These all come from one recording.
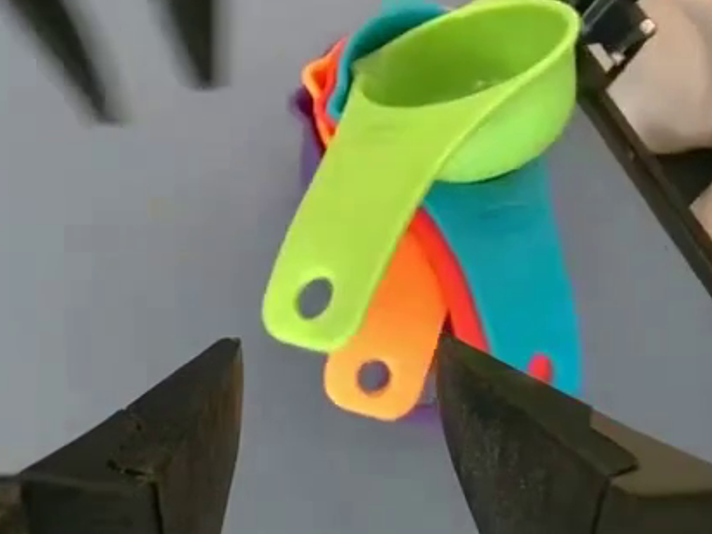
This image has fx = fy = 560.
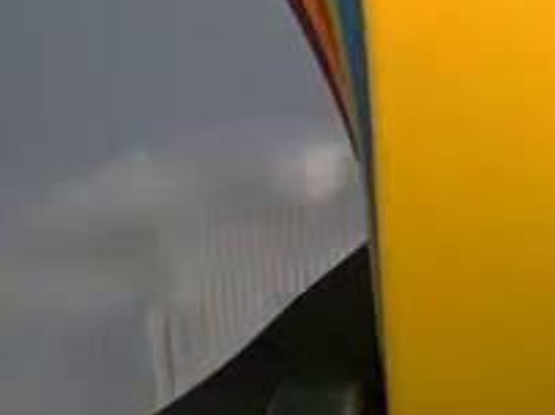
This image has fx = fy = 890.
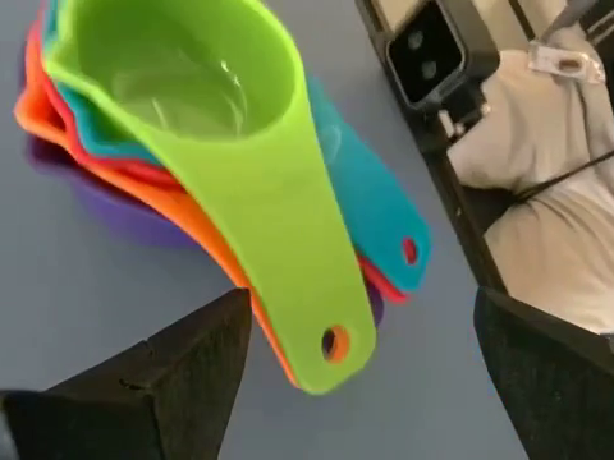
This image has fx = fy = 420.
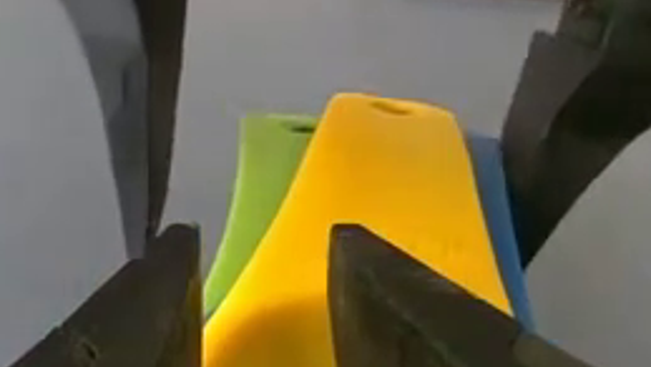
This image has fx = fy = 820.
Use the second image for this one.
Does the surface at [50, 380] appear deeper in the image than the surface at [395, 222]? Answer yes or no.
yes
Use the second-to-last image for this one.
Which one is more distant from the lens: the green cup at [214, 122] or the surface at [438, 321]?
the surface at [438, 321]
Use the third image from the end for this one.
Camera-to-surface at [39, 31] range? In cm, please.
32.5 cm
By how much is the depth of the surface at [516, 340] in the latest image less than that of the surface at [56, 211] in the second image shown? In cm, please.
24.1 cm
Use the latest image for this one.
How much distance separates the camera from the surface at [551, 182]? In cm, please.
18.0 cm
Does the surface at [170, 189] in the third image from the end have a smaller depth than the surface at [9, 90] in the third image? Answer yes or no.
no
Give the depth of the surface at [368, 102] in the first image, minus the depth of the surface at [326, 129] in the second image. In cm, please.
-13.8 cm
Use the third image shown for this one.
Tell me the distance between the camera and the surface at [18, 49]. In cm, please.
17.4 cm
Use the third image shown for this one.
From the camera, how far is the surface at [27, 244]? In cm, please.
15.3 cm
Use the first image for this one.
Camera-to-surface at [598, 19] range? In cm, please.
26.4 cm
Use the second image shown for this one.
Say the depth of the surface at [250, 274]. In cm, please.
30.4 cm
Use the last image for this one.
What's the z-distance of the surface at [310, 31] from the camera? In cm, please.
33.9 cm
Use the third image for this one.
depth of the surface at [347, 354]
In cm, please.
11.9 cm
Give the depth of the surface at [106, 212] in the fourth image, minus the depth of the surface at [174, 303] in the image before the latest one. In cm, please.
7.9 cm
